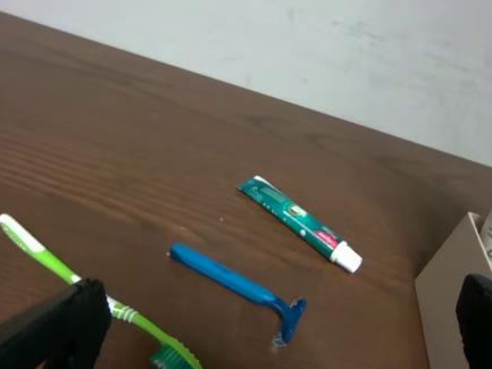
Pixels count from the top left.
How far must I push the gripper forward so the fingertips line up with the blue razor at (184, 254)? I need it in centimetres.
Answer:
Roughly 16.1 centimetres.
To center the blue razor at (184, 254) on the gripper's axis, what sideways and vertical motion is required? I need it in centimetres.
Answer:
Shift 7.1 centimetres left and 12.0 centimetres down.
